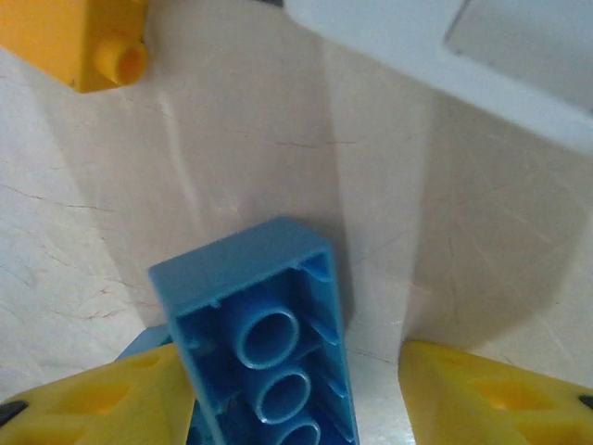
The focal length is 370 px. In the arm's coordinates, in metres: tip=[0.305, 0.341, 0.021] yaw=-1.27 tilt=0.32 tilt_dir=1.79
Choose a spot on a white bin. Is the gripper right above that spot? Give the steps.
White bin: pixel (435, 46)
Where the gripper would land: (298, 361)
Offset right in the picture ~ 0.023 m
Offset up in the picture ~ 0.071 m
Picture right, in the arm's axes = (cos(yaw), sin(yaw)) = (cos(-1.27), sin(-1.27)) = (0.296, -0.955)
Picture up, in the arm's axes = (-sin(yaw), cos(yaw)) = (0.955, 0.296)
Move = offset right * picture right + offset up * picture up = 0.023 * (0.296, -0.955) + 0.071 * (0.955, 0.296) = (0.075, -0.001) m
New position = tip + move = (0.305, 0.341) + (0.075, -0.001) = (0.380, 0.340) m
Length of the move = sqrt(0.075**2 + (-0.001)**2) = 0.075 m
Lined up (within 0.02 m)? 0.075 >= 0.02, so no
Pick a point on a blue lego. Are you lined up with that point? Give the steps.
Blue lego: pixel (264, 352)
Where the gripper would land: (298, 361)
Offset right in the picture ~ -0.001 m
Offset up in the picture ~ 0.016 m
Picture right, in the arm's axes = (cos(yaw), sin(yaw)) = (cos(-1.27), sin(-1.27)) = (0.296, -0.955)
Picture up, in the arm's axes = (-sin(yaw), cos(yaw)) = (0.955, 0.296)
Move = offset right * picture right + offset up * picture up = -0.001 * (0.296, -0.955) + 0.016 * (0.955, 0.296) = (0.015, 0.006) m
New position = tip + move = (0.305, 0.341) + (0.015, 0.006) = (0.320, 0.347) m
Length of the move = sqrt(0.015**2 + 0.006**2) = 0.016 m
Lined up (within 0.02 m)? 0.016 < 0.02, so yes
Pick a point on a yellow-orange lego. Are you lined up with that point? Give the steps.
Yellow-orange lego: pixel (80, 42)
Where the gripper would land: (298, 361)
Offset right in the picture ~ -0.037 m
Offset up in the picture ~ 0.073 m
Picture right, in the arm's axes = (cos(yaw), sin(yaw)) = (cos(-1.27), sin(-1.27)) = (0.296, -0.955)
Picture up, in the arm's axes = (-sin(yaw), cos(yaw)) = (0.955, 0.296)
Move = offset right * picture right + offset up * picture up = -0.037 * (0.296, -0.955) + 0.073 * (0.955, 0.296) = (0.059, 0.057) m
New position = tip + move = (0.305, 0.341) + (0.059, 0.057) = (0.364, 0.398) m
Length of the move = sqrt(0.059**2 + 0.057**2) = 0.082 m
Lined up (within 0.02 m)? 0.082 >= 0.02, so no
